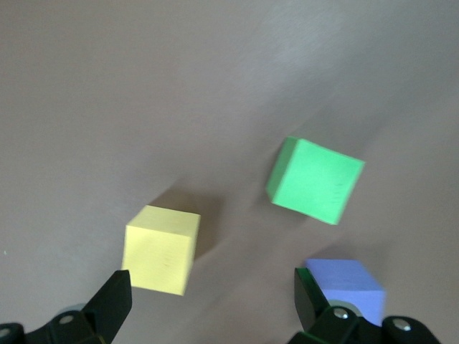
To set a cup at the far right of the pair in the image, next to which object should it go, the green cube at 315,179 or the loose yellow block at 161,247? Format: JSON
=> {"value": "the green cube"}
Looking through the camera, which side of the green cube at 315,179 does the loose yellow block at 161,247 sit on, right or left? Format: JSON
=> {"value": "left"}
